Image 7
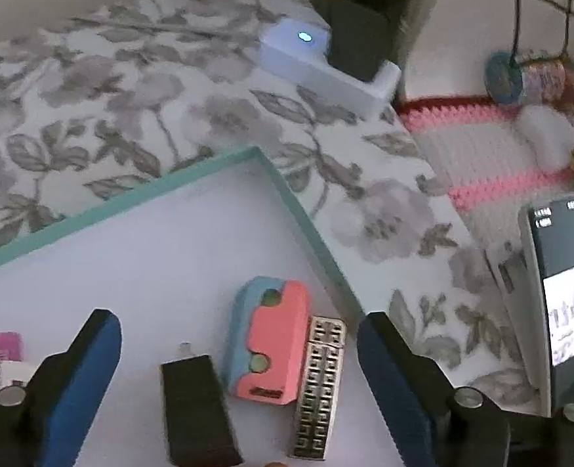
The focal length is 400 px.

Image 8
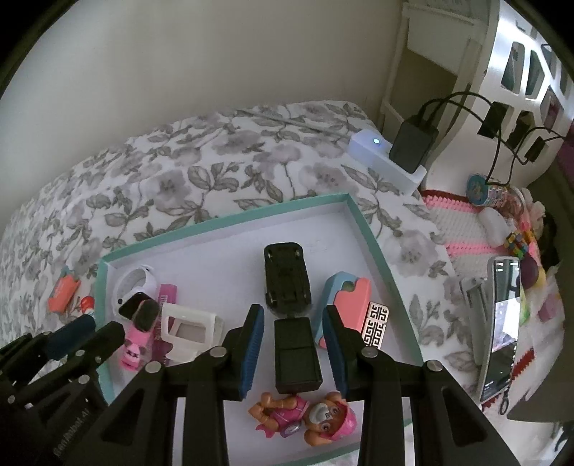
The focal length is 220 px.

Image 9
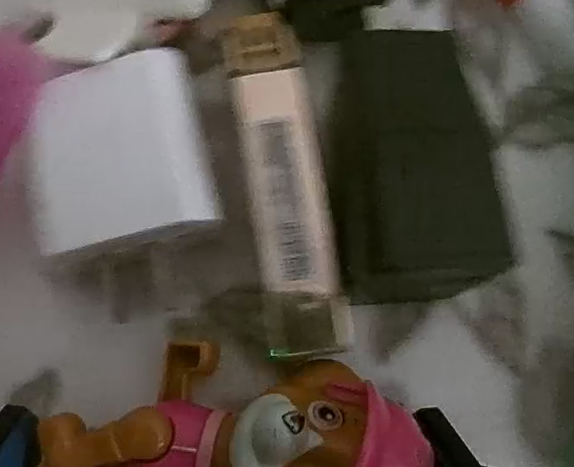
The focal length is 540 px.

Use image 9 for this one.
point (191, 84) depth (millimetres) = 114
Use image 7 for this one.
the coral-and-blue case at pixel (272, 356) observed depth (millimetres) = 205
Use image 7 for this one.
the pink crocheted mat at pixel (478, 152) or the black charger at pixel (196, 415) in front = black charger
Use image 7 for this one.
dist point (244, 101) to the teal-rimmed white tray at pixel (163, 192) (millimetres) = 111
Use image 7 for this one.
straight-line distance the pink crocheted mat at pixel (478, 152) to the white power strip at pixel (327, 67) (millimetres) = 151
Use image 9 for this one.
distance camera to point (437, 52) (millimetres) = 100
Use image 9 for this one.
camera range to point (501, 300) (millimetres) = 106
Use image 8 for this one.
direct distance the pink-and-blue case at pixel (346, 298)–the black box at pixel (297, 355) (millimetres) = 68
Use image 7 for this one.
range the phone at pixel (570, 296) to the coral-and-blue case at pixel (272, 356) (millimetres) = 187
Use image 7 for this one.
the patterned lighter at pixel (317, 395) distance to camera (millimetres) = 201
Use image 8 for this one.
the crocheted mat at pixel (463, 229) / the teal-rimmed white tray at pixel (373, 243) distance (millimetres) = 194
